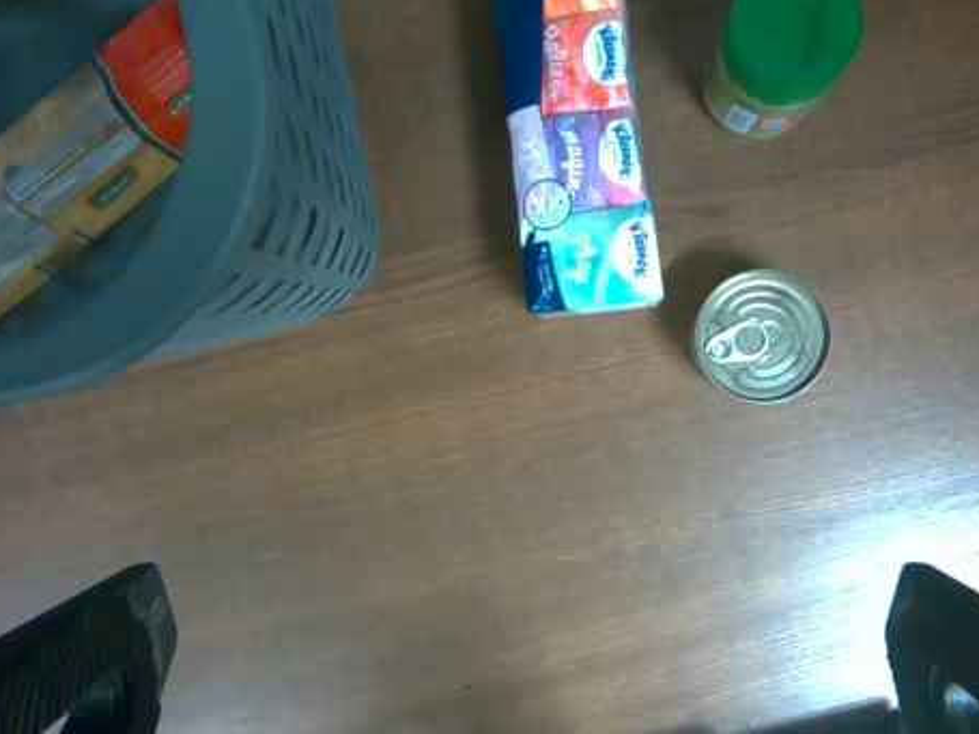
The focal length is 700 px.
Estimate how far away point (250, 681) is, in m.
0.44
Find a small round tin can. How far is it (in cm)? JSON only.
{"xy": [762, 328], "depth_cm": 39.5}
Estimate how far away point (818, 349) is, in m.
0.39
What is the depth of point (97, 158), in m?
0.39
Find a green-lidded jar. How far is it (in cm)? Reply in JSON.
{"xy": [795, 31], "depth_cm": 34.6}
